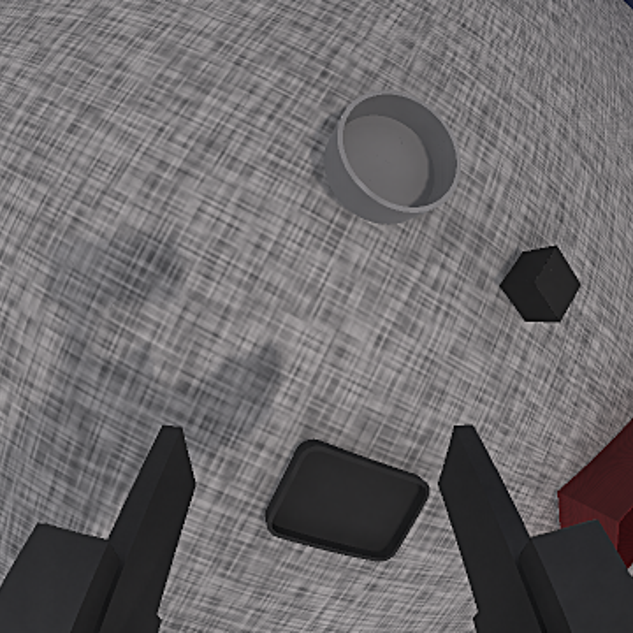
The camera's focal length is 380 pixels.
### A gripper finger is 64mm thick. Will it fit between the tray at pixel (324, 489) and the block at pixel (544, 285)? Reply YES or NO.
YES

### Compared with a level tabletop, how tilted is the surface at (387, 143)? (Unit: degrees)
0 degrees

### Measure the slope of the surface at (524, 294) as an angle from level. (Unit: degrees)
90 degrees

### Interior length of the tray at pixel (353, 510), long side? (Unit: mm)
87mm

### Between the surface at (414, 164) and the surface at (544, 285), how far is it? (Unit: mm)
111mm

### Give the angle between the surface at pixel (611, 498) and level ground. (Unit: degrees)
90 degrees

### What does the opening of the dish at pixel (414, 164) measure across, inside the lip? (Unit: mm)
69mm

